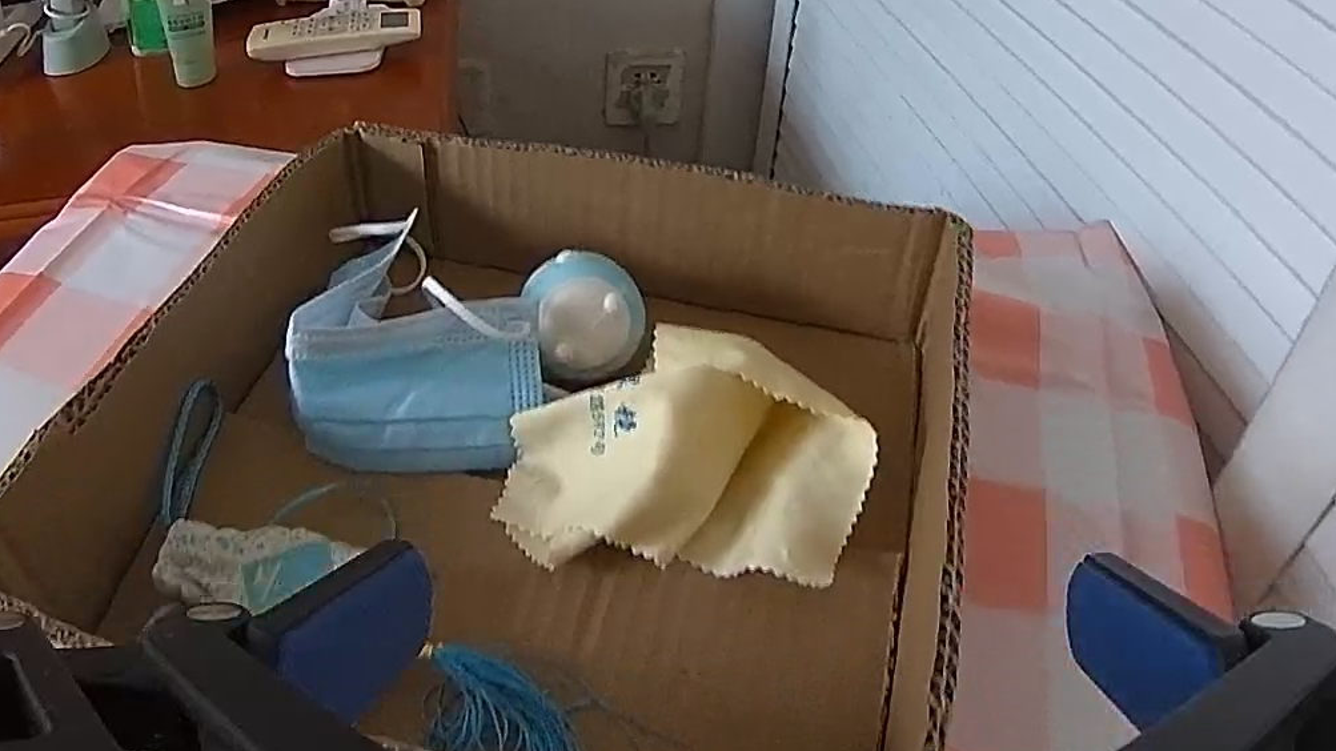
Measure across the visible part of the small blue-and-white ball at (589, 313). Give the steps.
Real size ≈ 4.0 cm
Opposite edges: (533, 333), (643, 295)
Size in the image = √((643 − 533)² + (333 − 295)²) = 116 px
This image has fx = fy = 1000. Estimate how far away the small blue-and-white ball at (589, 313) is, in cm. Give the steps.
Distance from the camera = focal length × real size ÷ size in the image = 1000 × 4.0 ÷ 116 = 34.5 cm
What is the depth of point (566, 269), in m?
0.337
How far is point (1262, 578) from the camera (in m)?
0.351
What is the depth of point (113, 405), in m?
0.260
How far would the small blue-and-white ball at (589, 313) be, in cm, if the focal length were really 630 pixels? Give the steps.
Distance from the camera = focal length × real size ÷ size in the image = 630 × 4.0 ÷ 116 = 21.7 cm
